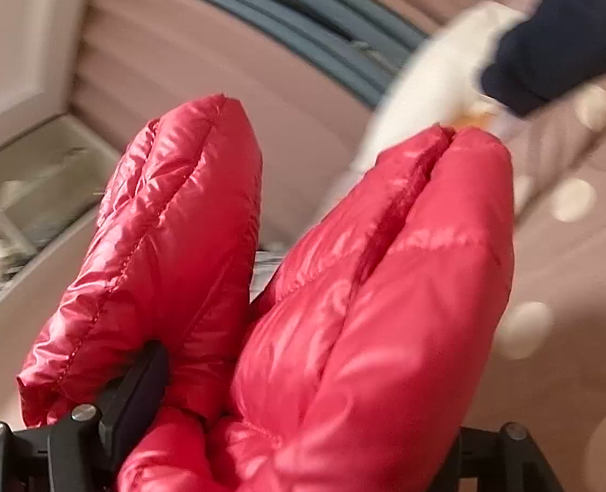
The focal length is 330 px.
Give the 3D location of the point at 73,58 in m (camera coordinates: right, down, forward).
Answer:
(-1.287, -1.144, 1.364)

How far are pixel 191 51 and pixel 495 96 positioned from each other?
129.1 cm

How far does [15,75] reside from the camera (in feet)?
3.453

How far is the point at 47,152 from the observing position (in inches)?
58.81

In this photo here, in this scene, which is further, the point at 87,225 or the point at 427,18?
the point at 87,225

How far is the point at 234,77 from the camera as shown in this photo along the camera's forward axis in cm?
127.0

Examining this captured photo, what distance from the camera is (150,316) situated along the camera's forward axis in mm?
88

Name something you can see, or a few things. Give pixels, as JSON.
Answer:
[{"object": "dark hat", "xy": [563, 41]}]

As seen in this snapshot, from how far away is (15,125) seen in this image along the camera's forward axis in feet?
4.163

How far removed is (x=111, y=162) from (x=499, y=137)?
6.205ft

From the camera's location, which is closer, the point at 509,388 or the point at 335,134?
the point at 509,388

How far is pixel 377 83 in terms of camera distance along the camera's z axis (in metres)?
1.083

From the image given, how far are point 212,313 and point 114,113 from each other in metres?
1.923

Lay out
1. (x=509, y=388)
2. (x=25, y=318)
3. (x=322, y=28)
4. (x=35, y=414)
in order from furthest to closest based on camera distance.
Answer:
(x=25, y=318)
(x=322, y=28)
(x=509, y=388)
(x=35, y=414)

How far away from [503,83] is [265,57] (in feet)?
3.412

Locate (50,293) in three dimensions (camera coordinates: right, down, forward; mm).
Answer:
(-1256, 228, 1302)

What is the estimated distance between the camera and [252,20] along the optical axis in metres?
1.059

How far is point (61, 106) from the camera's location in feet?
5.062
